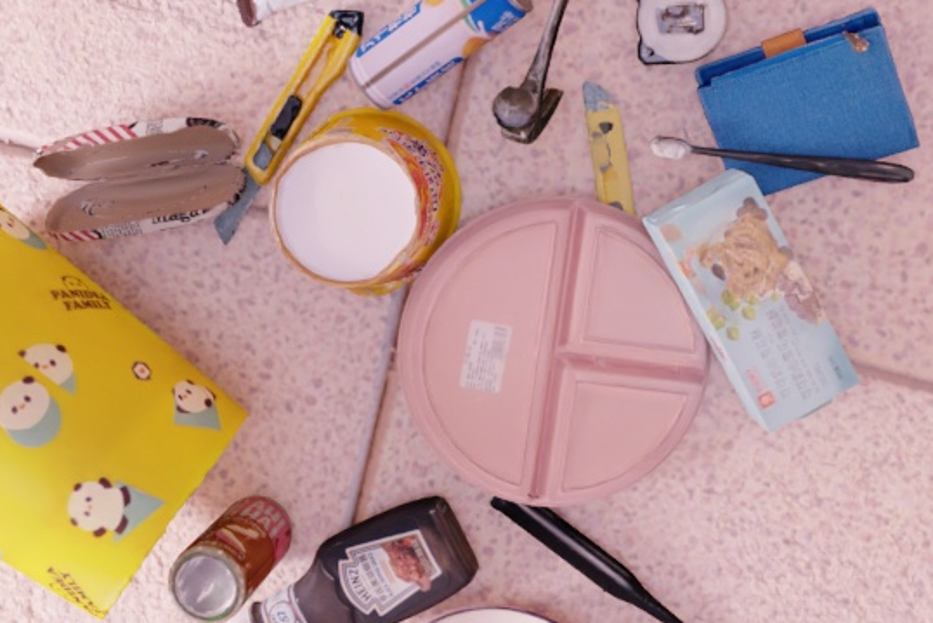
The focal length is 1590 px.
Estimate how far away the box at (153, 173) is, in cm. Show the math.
Opposite edges: (44, 216), (247, 185)
Real size ≈ 15.5 cm
Size in the image = √((247 − 44)² + (216 − 185)²) = 205 px
Distance = focal length × real size / size in the image = 1590 × 15.5 / 205 = 120.2 cm
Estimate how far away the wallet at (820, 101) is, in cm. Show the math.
Opposite edges: (713, 138), (900, 79)
Real size ≈ 13.8 cm
Size in the image = √((900 − 713)² + (138 − 79)²) = 196 px
Distance = focal length × real size / size in the image = 1590 × 13.8 / 196 = 111.9 cm
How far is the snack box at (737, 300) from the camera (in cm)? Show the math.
Opposite edges: (692, 189), (815, 411)
Real size ≈ 17.7 cm
Size in the image = √((815 − 692)² + (411 − 189)²) = 254 px
Distance = focal length × real size / size in the image = 1590 × 17.7 / 254 = 110.8 cm
